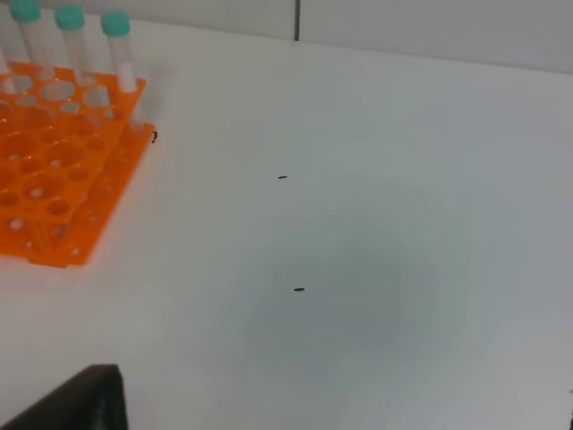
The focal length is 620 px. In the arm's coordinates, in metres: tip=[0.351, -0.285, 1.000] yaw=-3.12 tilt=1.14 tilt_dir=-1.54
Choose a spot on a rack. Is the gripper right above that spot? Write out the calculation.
Rack: pixel (51, 175)
Going straight down, the gripper lands: below the picture
Gap right in the picture ≈ -0.192 m
Gap up in the picture ≈ 0.288 m
Picture right, in the arm's axes = (cos(yaw), sin(yaw)) = (cos(-3.12), sin(-3.12)) = (-1.000, -0.022)
Picture up, in the arm's axes = (-sin(yaw), cos(yaw)) = (0.022, -1.000)
Move = gap right × picture right + gap up × picture up = -0.192 × (-1.000, -0.022) + 0.288 × (0.022, -1.000) = (0.198, -0.284) m
New position = tip + move = (0.351, -0.285) + (0.198, -0.284) = (0.549, -0.569) m
Distance to move = √(0.198² + (-0.284)²) = 0.346 m
Lined up (within 0.02 m)? 0.346 ≥ 0.02, so no
